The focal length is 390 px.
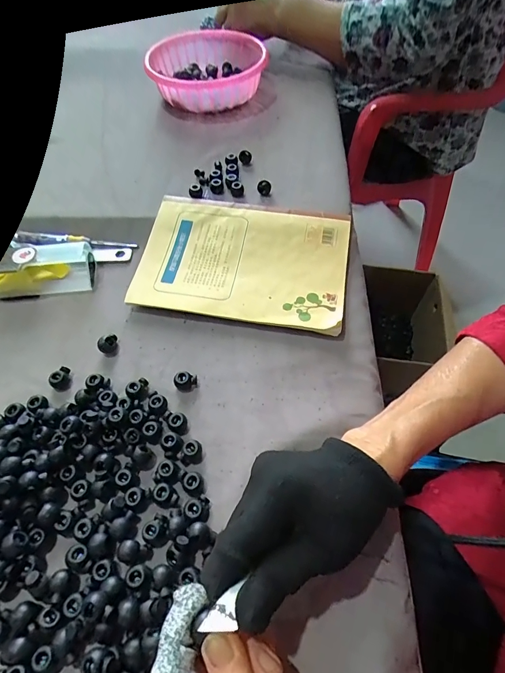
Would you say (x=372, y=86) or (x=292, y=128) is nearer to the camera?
(x=292, y=128)

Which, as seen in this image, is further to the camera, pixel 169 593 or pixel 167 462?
pixel 167 462

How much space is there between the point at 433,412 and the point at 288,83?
54.1 cm

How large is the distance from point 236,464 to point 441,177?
735 mm

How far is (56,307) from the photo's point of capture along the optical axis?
389mm

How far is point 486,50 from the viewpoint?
61.7 cm

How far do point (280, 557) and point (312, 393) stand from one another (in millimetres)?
148

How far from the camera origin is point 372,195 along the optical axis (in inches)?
33.86

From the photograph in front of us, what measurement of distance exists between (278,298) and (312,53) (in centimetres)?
48.5

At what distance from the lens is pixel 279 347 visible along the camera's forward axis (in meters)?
0.355

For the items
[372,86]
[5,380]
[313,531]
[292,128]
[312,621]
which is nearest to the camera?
[313,531]

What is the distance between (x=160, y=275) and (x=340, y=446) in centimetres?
24.2

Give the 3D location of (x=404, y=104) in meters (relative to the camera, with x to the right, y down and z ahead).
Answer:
(0.246, -0.374, 0.626)

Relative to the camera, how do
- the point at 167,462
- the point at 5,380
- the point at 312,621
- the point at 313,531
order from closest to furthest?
1. the point at 313,531
2. the point at 312,621
3. the point at 167,462
4. the point at 5,380

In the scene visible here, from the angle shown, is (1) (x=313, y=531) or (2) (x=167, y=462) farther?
(2) (x=167, y=462)

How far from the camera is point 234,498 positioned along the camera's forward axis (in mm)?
278

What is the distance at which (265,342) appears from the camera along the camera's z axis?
0.359 m

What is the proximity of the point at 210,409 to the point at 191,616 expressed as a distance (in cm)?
14.9

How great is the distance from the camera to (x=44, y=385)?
34.1cm

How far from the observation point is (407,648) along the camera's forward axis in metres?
0.234

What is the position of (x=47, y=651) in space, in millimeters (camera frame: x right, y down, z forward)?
(-122, 188, 231)

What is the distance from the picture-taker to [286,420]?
0.314 m

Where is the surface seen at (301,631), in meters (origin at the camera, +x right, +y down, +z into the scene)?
(0.030, 0.183, 0.241)
